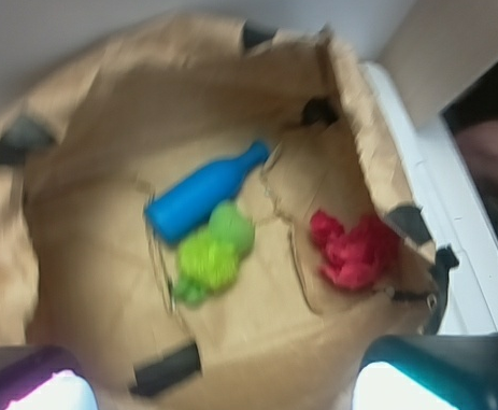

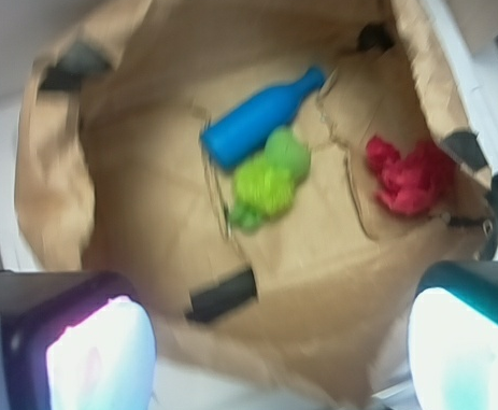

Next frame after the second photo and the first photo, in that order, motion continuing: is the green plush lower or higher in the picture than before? lower
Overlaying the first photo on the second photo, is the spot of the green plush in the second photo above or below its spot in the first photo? above
